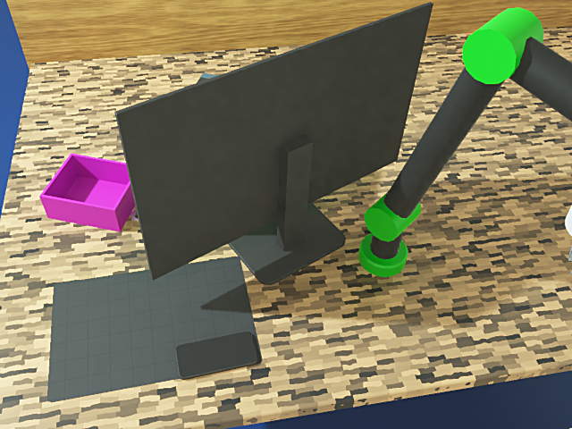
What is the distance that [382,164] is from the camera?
50.52 inches

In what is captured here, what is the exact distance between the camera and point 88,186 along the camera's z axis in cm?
133.5

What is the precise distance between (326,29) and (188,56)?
16.89 inches

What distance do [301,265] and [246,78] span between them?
1.459 ft

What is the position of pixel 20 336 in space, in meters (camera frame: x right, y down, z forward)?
(-0.488, 0.224, 1.065)

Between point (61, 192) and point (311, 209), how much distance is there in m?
0.56

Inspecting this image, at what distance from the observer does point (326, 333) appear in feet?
3.58

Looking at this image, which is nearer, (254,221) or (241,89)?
(241,89)

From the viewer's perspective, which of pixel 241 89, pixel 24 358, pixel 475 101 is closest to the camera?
pixel 475 101

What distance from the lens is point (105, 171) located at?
1.32 m

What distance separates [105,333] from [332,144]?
558 millimetres

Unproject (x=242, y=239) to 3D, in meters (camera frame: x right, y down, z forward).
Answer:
(-0.092, 0.052, 1.232)

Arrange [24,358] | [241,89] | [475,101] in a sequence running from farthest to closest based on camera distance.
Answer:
[24,358]
[241,89]
[475,101]

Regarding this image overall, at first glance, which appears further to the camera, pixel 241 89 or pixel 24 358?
pixel 24 358

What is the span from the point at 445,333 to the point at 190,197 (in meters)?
0.54

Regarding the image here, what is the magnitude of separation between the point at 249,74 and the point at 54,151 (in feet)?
2.43

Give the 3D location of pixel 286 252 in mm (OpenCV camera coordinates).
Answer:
(1, 79, 1211)

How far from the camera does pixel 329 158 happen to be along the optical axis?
1149 mm

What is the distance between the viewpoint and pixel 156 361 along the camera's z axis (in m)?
1.04

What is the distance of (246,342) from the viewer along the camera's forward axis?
3.486 feet

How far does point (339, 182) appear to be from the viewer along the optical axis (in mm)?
1225

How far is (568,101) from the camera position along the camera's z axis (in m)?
0.73

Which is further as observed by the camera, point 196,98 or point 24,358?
point 24,358
